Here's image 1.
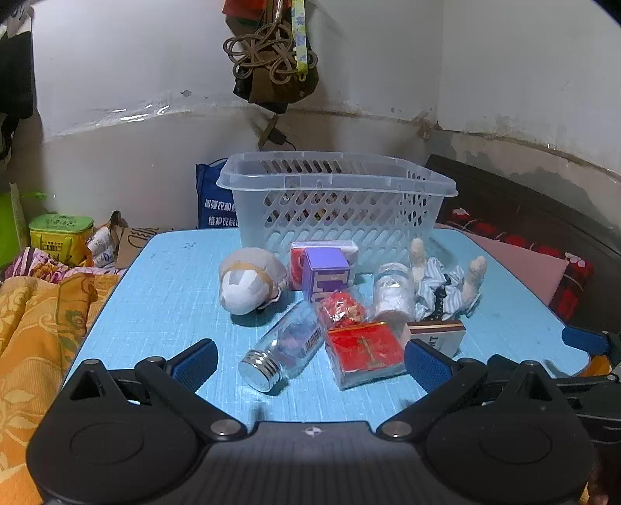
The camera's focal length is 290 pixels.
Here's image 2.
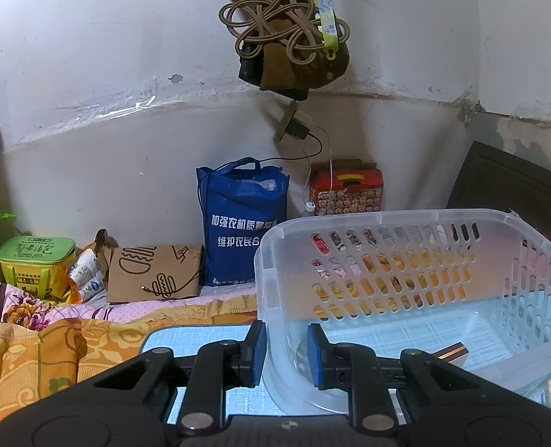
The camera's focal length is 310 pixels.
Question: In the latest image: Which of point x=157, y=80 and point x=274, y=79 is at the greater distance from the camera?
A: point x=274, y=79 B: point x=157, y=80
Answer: B

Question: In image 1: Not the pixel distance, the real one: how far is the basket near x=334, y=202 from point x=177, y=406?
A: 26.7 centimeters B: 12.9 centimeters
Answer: A

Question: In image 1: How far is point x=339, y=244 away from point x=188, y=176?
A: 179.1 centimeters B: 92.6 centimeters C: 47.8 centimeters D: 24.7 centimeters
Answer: B

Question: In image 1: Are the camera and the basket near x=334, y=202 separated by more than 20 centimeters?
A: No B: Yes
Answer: B

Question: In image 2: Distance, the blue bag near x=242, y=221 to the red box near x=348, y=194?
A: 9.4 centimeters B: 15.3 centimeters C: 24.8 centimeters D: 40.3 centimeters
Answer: D

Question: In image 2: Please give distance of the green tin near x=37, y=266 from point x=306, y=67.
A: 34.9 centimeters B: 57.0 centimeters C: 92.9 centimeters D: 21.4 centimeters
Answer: C

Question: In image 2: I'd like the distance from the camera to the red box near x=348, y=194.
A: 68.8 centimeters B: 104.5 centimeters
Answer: B

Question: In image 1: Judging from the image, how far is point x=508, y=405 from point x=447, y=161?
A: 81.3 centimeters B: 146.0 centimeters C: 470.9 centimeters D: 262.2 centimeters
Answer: B

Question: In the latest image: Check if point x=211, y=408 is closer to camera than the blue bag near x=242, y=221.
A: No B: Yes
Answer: B

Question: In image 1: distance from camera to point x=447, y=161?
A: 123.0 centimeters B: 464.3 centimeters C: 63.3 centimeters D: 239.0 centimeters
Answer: A

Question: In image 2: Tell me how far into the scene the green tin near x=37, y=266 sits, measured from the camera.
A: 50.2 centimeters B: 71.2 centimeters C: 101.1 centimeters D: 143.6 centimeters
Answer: B

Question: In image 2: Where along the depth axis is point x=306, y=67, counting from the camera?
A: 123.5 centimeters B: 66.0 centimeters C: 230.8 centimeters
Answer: B

